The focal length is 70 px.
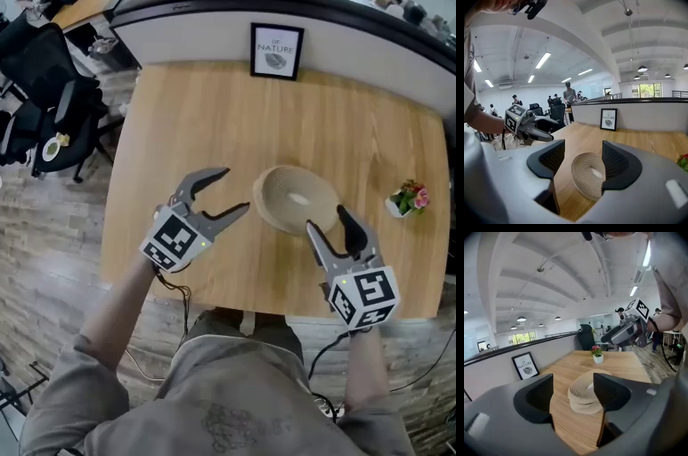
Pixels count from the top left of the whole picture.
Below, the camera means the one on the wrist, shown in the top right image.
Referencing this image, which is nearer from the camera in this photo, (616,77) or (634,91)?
(616,77)

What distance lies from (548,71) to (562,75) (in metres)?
1.66

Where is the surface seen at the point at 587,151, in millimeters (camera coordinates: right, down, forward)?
(67, 251, 385)

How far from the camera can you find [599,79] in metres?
4.79

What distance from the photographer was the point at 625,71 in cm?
478.8

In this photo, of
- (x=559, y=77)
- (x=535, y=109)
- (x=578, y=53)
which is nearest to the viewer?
(x=535, y=109)

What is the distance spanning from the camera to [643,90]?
418.9 centimetres

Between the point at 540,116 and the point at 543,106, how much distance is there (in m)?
6.24

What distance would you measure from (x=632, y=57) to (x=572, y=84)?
569.3 cm

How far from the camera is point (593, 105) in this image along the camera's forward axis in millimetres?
678

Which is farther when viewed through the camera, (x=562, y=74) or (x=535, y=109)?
(x=562, y=74)

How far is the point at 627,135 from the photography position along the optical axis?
16.04 inches

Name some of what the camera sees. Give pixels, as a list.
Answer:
- box (590, 175)

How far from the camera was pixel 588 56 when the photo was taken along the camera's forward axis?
3.43 m

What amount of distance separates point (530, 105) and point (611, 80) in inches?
215.33

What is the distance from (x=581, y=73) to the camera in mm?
4505

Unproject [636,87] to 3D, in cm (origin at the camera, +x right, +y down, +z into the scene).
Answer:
(563.5, -224.6, 456.2)

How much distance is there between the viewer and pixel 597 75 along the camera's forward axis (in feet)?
15.71
